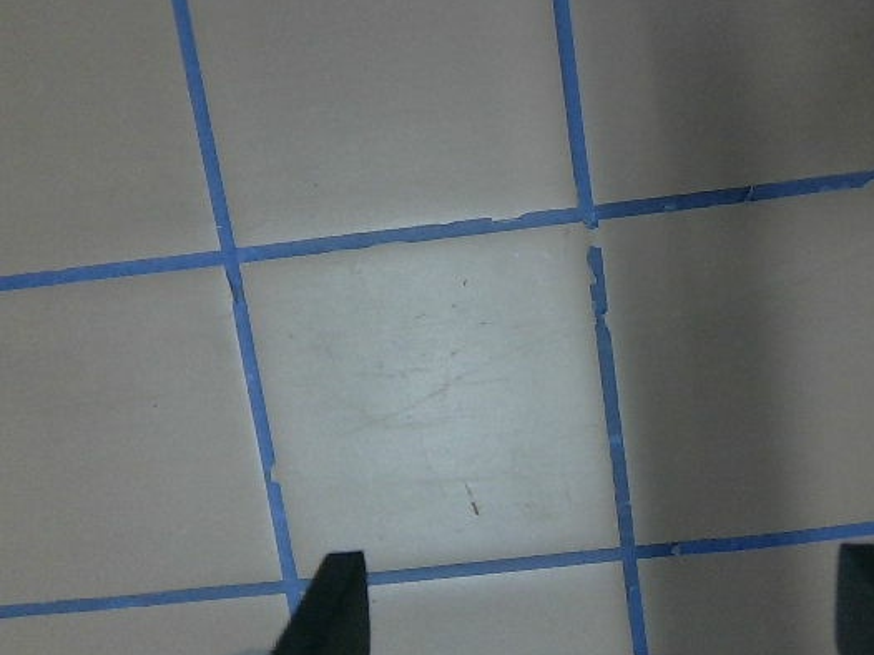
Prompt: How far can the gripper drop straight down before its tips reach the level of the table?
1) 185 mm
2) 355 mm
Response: 2) 355 mm

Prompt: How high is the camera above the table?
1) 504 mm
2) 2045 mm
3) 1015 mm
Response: 1) 504 mm

